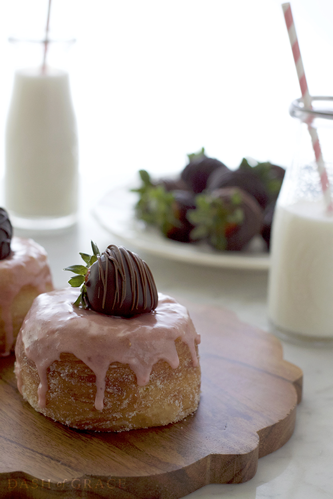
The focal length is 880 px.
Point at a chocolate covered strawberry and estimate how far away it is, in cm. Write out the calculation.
Position in the image: (114, 283)
Opposite edges: (67, 267), (157, 298)
Apparent size = sqrt((157 - 67)^2 + (298 - 267)^2) = 95 px
Physical size: about 4.6 cm
Distance = focal length * physical size / apparent size = 880 * 4.6 / 95 = 42.6 cm
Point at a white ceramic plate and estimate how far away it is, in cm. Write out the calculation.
Position in the image: (163, 247)
Opposite edges: (92, 209), (266, 269)
Apparent size = sqrt((266 - 92)^2 + (269 - 209)^2) = 184 px
Physical size: about 12.9 cm
Distance = focal length * physical size / apparent size = 880 * 12.9 / 184 = 61.7 cm
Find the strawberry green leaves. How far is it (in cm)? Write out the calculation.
Position in the image: (82, 274)
Opposite edges: (75, 305), (91, 240)
Apparent size = sqrt((91 - 75)^2 + (305 - 240)^2) = 67 px
Physical size: about 3.4 cm
Distance = focal length * physical size / apparent size = 880 * 3.4 / 67 = 44.7 cm
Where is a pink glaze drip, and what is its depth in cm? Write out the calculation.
Position in the image: (103, 338)
Opposite edges: (19, 338), (199, 338)
Apparent size = 199 - 19 = 180 px
Physical size: about 8.6 cm
Distance = focal length * physical size / apparent size = 880 * 8.6 / 180 = 42.0 cm
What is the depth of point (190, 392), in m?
0.437
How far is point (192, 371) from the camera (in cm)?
44.1
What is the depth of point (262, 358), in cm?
49.0
